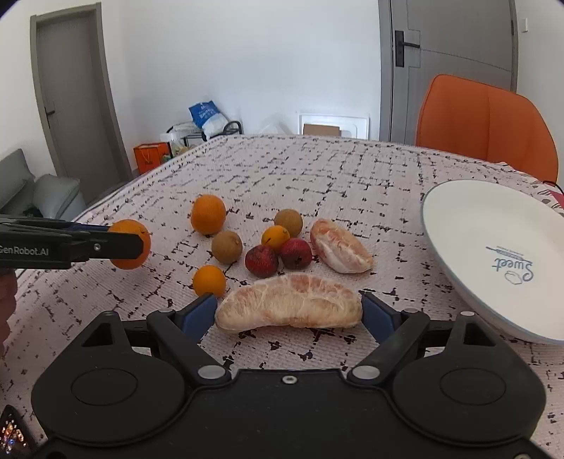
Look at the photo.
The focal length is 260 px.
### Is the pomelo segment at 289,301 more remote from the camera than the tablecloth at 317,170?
nope

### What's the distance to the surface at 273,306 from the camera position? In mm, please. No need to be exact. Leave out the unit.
127

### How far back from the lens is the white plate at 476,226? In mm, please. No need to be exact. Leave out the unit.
210

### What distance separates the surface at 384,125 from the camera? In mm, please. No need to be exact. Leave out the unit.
1469

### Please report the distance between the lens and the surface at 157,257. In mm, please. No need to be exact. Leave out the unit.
224

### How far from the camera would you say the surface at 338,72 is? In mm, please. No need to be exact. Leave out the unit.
1392

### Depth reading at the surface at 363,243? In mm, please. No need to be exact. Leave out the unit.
220

